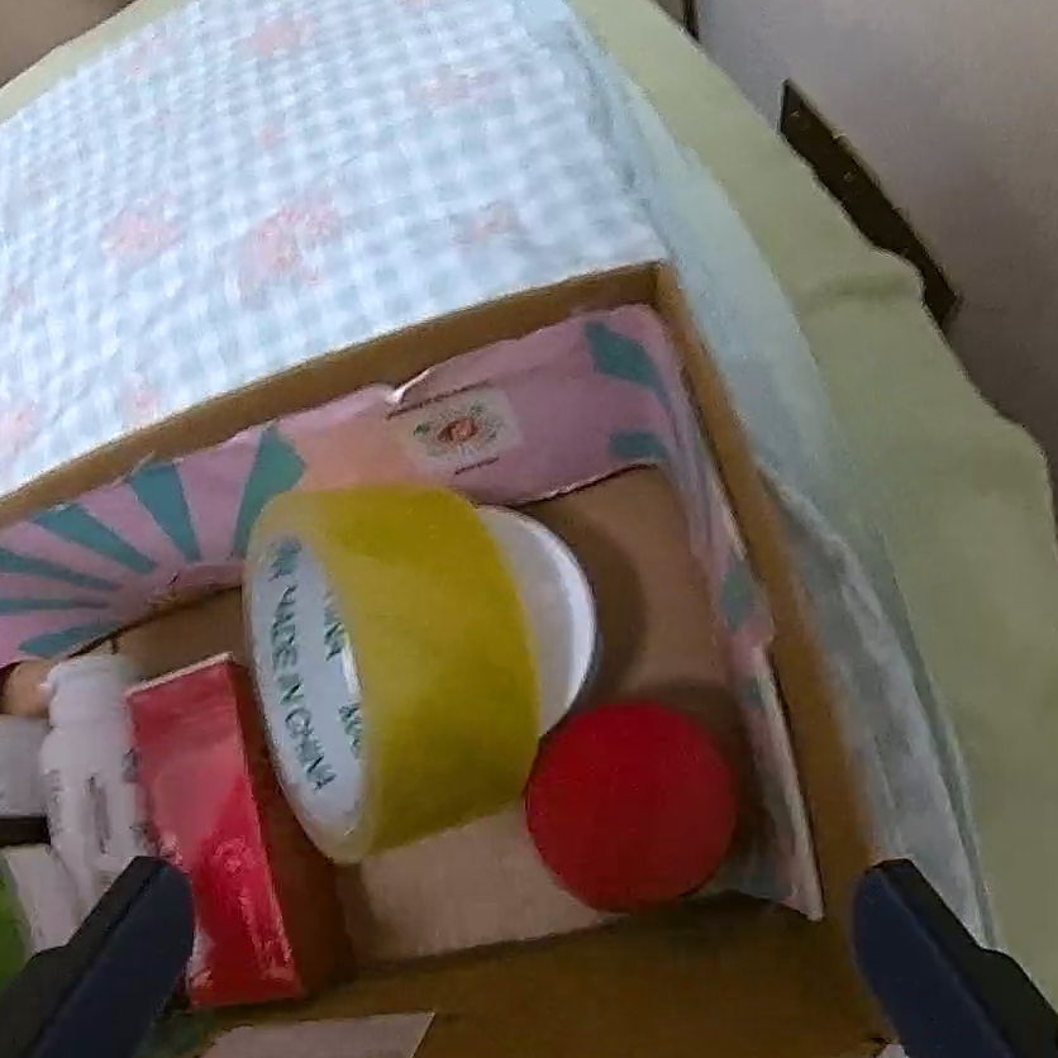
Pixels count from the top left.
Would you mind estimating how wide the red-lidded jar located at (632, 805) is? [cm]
5.5 cm
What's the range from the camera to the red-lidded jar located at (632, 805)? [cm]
18.5 cm
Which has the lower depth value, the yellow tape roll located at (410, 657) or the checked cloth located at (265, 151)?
the yellow tape roll
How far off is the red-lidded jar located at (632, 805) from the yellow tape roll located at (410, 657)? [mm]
67 mm
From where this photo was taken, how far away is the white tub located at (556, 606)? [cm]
18.7 cm
